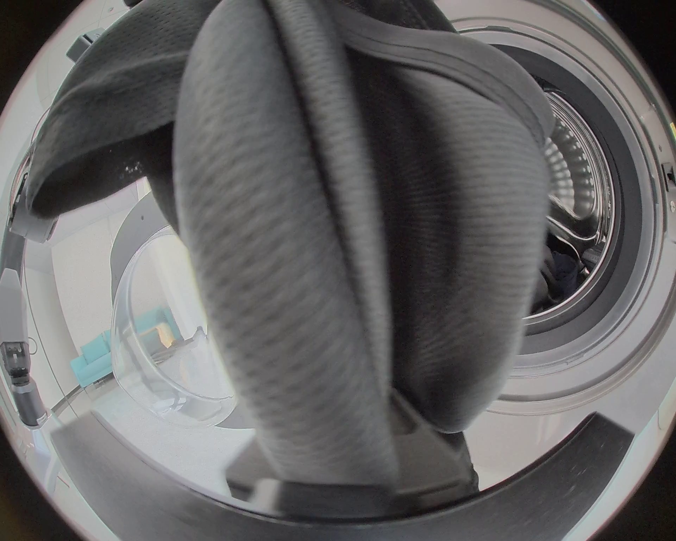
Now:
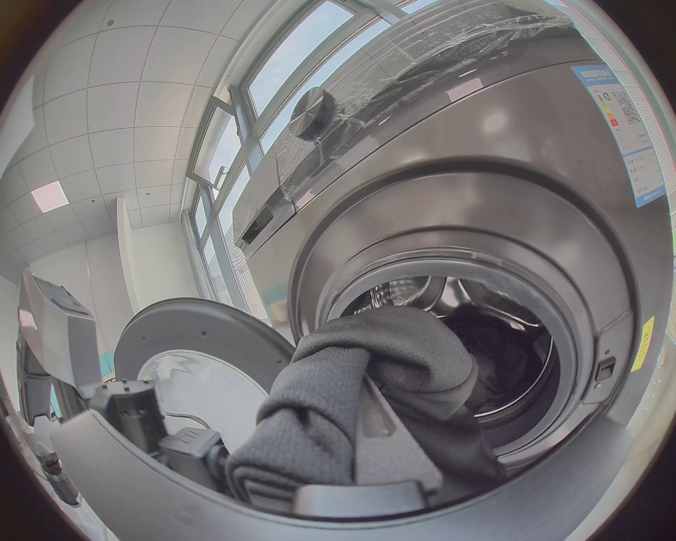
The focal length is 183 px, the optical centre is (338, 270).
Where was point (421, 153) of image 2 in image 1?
out of view
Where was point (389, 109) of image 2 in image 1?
out of view
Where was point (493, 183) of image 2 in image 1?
out of view
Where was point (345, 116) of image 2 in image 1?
out of view
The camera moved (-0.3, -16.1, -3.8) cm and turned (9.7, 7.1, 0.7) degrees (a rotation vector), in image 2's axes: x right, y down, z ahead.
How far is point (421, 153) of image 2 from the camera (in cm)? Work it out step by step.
Match in image 1: out of view, so can't triangulate
Depth ≈ 11.5 cm
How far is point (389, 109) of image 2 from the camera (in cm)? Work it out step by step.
Match in image 1: out of view, so can't triangulate
Depth ≈ 11.2 cm
